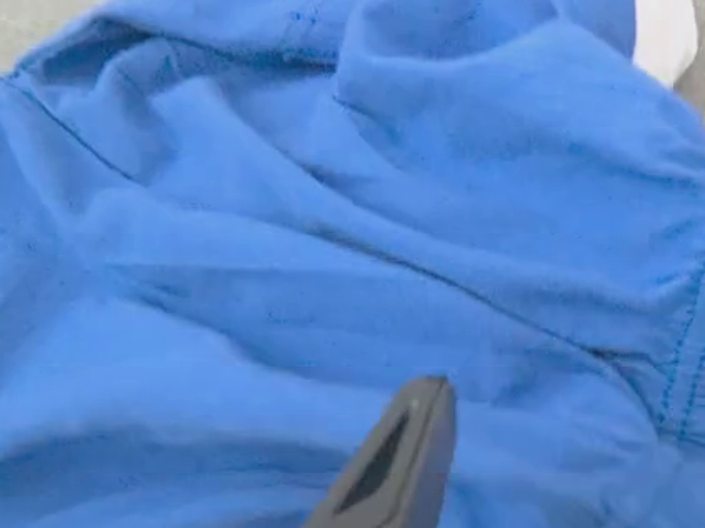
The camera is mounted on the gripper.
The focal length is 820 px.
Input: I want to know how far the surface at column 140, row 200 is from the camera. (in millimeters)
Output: 218 millimeters
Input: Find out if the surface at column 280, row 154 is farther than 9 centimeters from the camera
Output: Yes
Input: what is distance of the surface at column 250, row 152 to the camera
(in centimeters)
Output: 21.1 centimeters
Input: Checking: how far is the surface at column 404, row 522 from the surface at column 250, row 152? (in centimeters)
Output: 13.8 centimeters
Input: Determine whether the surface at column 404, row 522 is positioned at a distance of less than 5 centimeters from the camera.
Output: No
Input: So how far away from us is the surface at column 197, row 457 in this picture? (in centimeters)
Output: 18.2 centimeters
